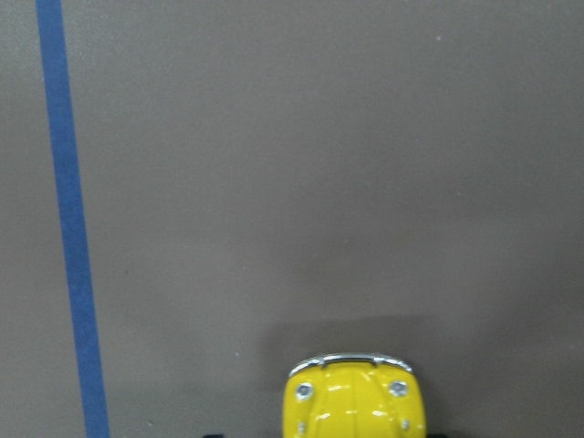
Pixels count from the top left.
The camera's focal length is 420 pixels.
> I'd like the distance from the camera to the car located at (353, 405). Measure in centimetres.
13.9 cm
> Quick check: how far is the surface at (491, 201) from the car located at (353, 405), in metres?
0.086 m
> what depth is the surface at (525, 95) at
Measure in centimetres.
14.7 cm
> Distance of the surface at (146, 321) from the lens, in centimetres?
16.7 cm
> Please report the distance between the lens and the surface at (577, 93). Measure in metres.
0.145 m
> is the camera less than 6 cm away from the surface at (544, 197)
Nope
